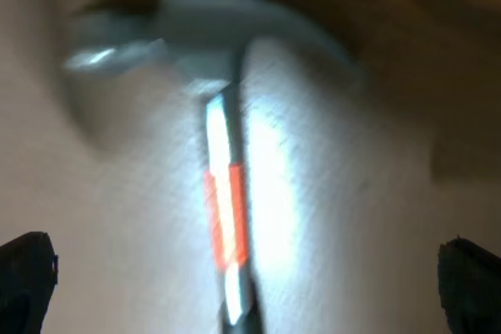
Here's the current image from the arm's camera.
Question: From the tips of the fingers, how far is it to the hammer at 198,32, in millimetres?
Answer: 56

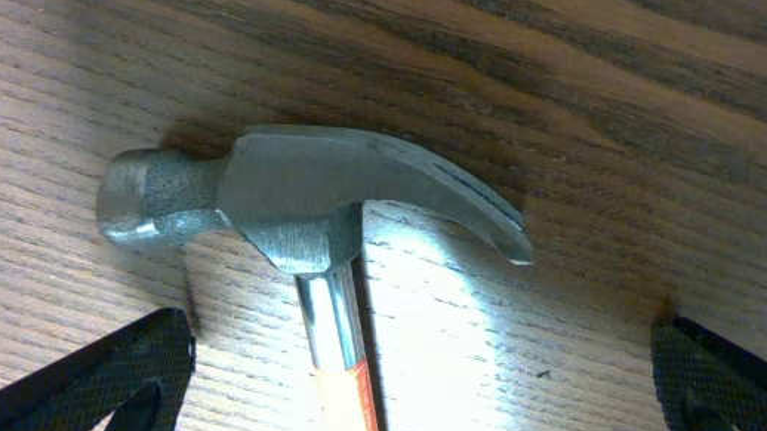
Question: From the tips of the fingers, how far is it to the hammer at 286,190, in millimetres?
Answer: 42

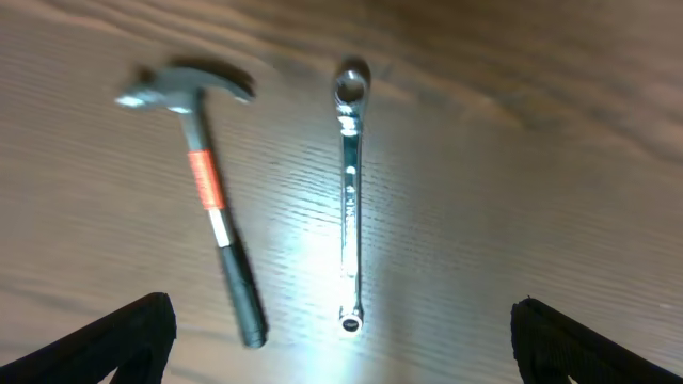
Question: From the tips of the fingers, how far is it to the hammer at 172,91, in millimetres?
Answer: 159

